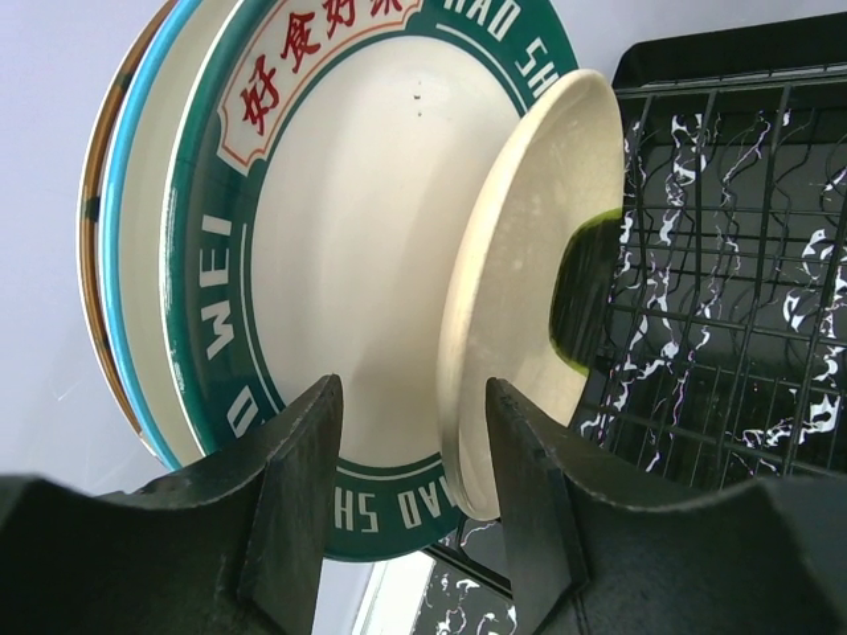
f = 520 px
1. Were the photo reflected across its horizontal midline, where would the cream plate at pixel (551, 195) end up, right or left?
right
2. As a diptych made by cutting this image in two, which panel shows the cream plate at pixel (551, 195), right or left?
right
